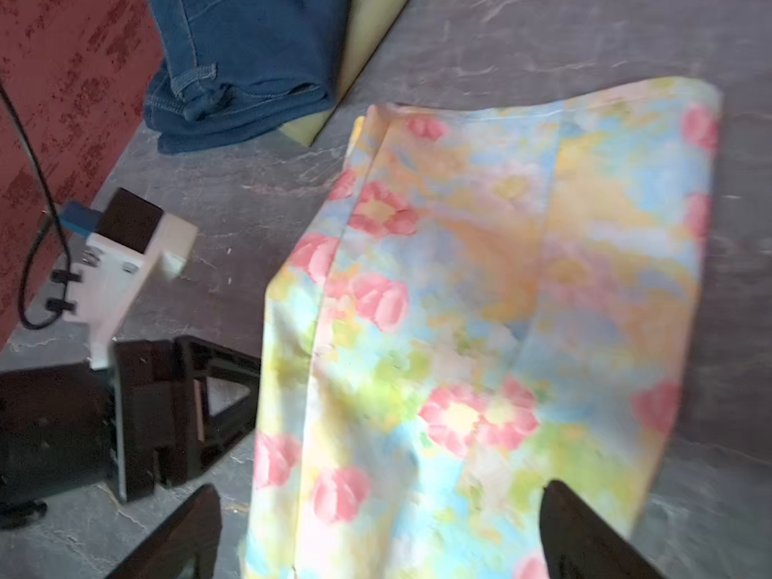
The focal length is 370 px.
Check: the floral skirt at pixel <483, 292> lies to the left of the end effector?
no
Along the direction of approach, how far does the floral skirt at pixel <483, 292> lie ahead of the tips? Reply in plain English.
The axial distance from the jaws to the floral skirt at pixel <483, 292> is 12.4 centimeters.
